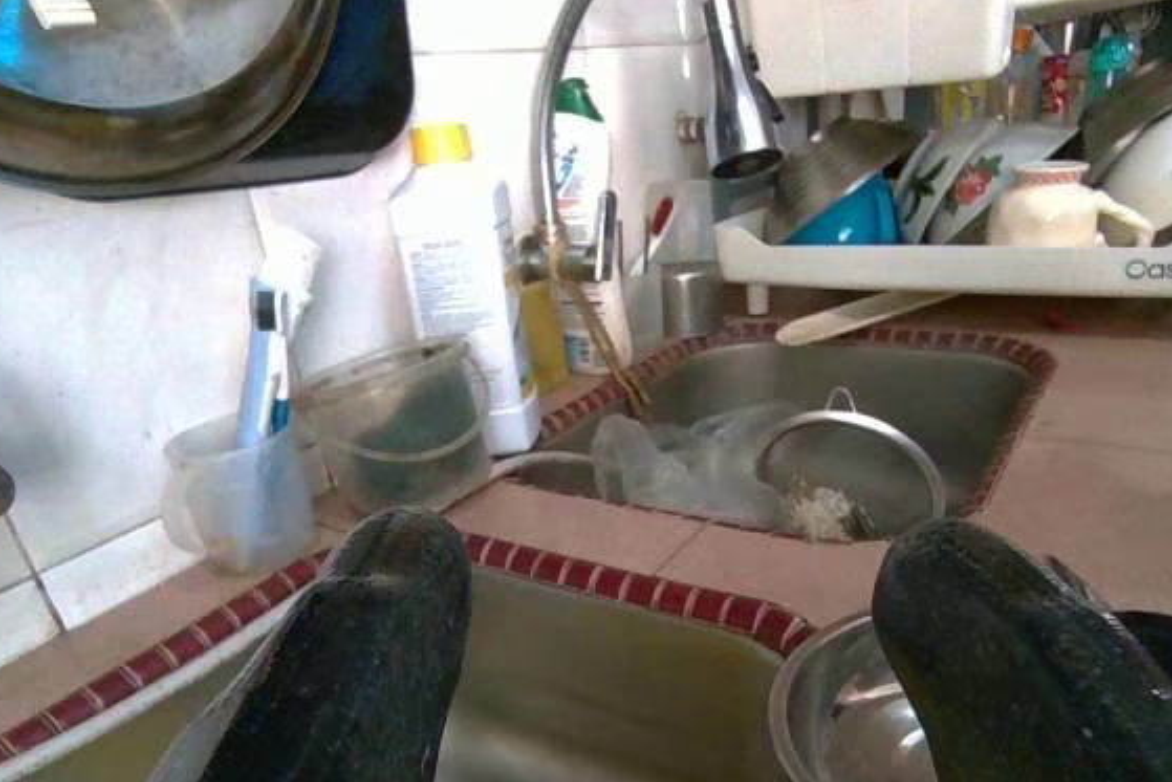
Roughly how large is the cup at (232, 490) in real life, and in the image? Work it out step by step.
Physical size ≈ 9.7 cm
Edge pixels: (213, 423), (255, 572)
Apparent size = √((255 - 213)² + (572 - 423)²) = 155 px
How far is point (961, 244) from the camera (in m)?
0.83
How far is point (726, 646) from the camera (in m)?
0.42
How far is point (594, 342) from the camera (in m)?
0.76
